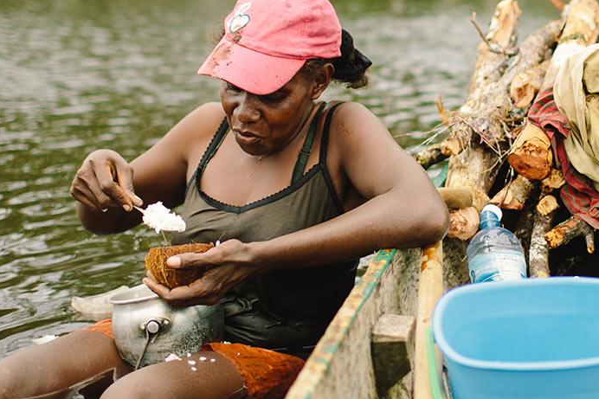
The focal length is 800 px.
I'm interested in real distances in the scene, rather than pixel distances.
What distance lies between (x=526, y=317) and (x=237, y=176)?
1.04 meters

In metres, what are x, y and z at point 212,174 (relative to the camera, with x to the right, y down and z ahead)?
(-0.28, -0.09, 2.71)

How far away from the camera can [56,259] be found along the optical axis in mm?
4771

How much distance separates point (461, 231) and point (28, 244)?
2759 mm

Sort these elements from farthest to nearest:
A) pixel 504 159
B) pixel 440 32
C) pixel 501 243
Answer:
pixel 440 32, pixel 504 159, pixel 501 243

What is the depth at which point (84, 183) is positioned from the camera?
2752mm

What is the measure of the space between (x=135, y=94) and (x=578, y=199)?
6126 millimetres

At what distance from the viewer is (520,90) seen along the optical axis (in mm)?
4497

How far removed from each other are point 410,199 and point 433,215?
9 centimetres

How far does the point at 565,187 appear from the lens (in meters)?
3.56

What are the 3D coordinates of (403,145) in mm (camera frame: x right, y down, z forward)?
(885, -454, 6693)

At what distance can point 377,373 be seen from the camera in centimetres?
237

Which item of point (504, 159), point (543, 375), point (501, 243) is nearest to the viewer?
point (543, 375)

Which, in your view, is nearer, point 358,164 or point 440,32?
point 358,164

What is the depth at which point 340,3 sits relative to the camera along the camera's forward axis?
16.7 m

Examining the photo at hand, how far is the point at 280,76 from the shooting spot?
7.75 feet

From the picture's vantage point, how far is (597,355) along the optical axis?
210cm

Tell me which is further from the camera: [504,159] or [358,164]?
[504,159]

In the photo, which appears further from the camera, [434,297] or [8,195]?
[8,195]

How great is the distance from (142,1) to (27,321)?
13.2 metres

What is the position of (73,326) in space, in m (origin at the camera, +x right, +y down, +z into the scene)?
(-1.04, 0.59, 3.98)

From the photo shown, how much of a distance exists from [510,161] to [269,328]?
60.2 inches

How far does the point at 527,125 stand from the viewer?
11.9 ft
